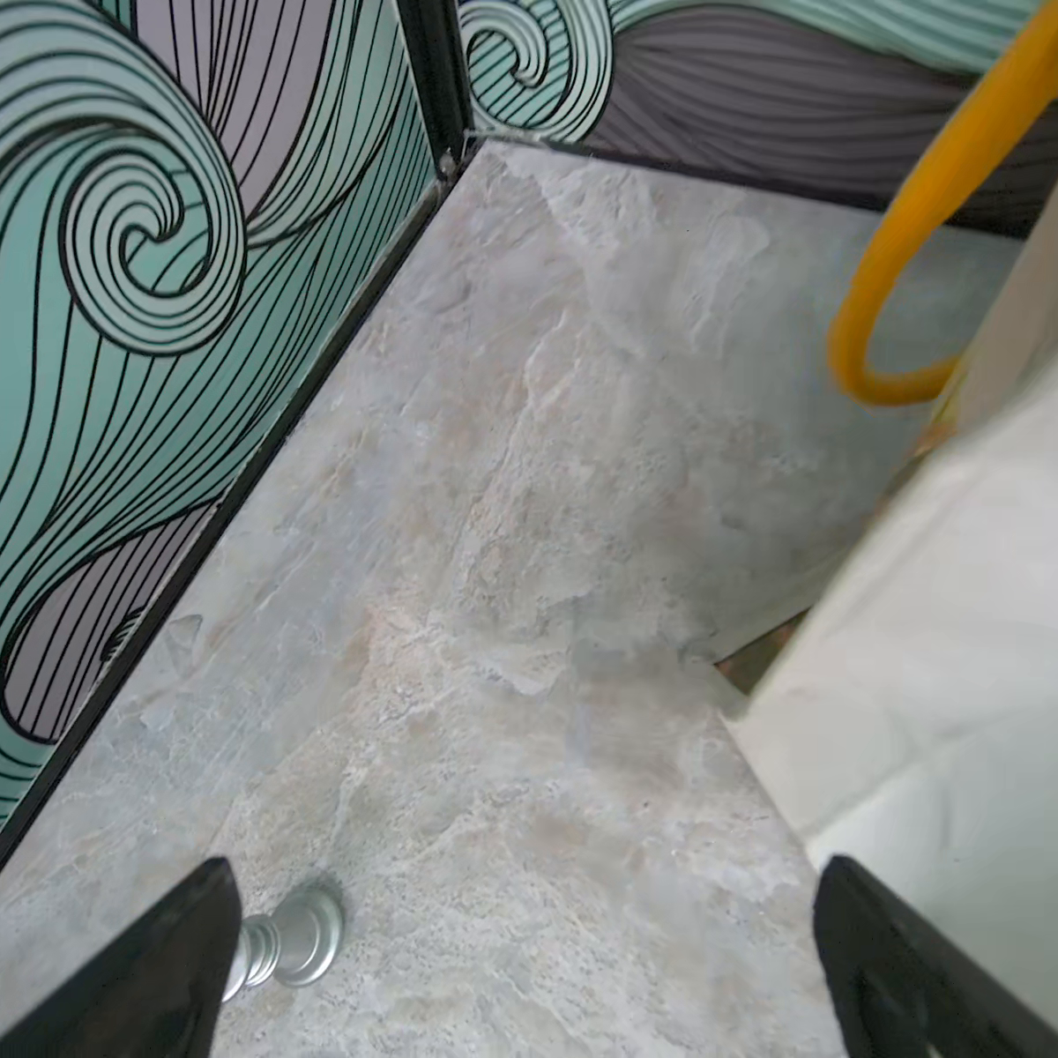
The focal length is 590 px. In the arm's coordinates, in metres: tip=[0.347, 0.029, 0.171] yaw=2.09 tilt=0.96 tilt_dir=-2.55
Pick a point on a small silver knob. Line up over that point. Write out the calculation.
Small silver knob: at (296, 934)
Spot straight below the gripper: (566, 877)
Gap right in the image: about -0.108 m
Gap up in the image: about -0.019 m
Image right, in the arm's axes = (cos(yaw), sin(yaw)) = (cos(2.09), sin(2.09)) = (-0.496, 0.868)
Image up, in the arm's axes = (-sin(yaw), cos(yaw)) = (-0.868, -0.496)
Move = gap right * image right + gap up * image up = -0.108 * (-0.496, 0.868) + (-0.019) * (-0.868, -0.496) = (0.070, -0.084) m
Target = tip + move = (0.347, 0.029) + (0.070, -0.084) = (0.417, -0.055) m
Distance to move = sqrt(0.070^2 + (-0.084)^2) = 0.109 m
Lined up before the move (within 0.02 m)? 0.109 >= 0.02, so no
